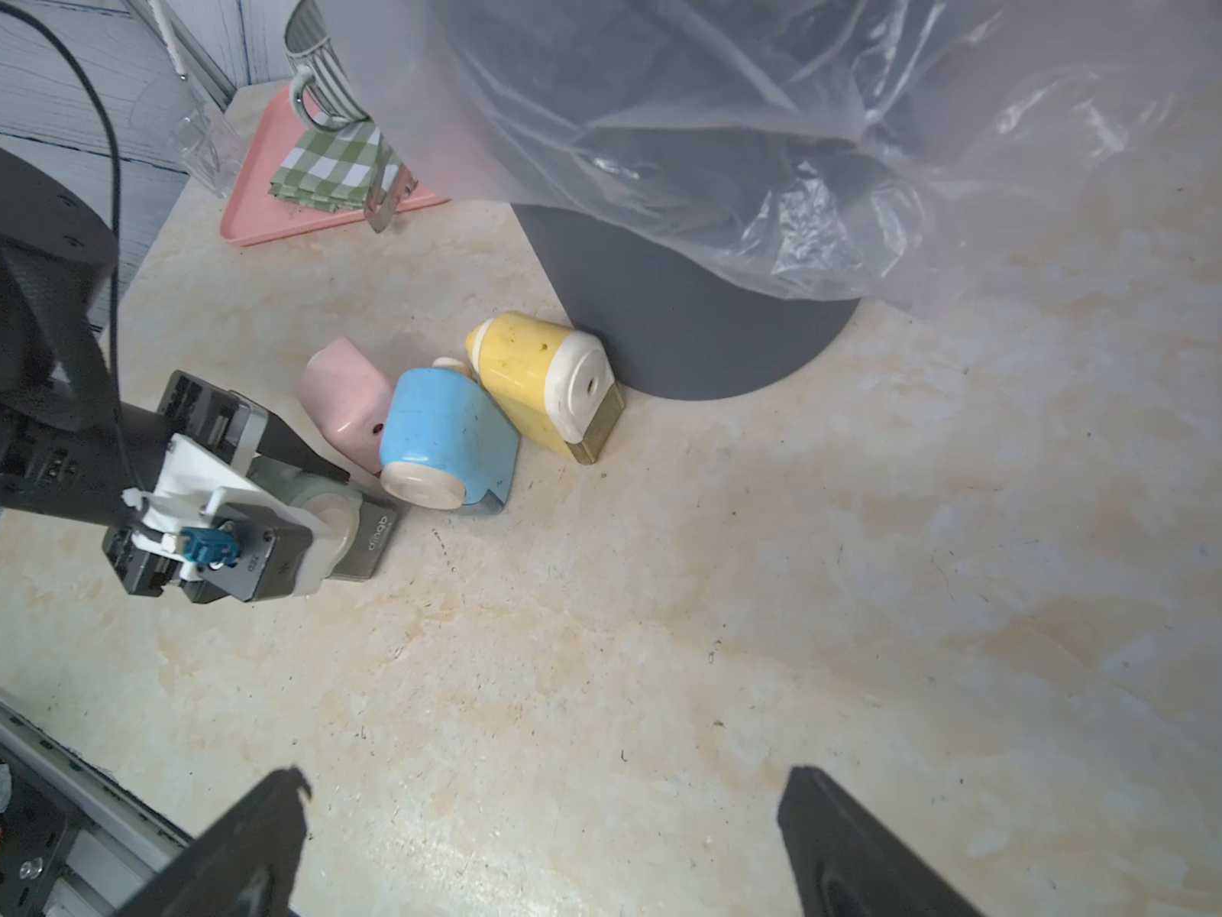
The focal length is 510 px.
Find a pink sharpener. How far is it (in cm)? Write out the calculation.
Location: (346, 393)
Edge pixels: (324, 437), (385, 374)
Apparent span = sqrt((385 - 324)^2 + (437 - 374)^2) = 88 px
Actual span ≈ 5.3 cm
Depth = focal length * actual span / apparent span = 510 * 5.3 / 88 = 30.7 cm
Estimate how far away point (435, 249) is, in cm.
44.1
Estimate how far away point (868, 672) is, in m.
0.246
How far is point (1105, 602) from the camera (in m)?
0.225
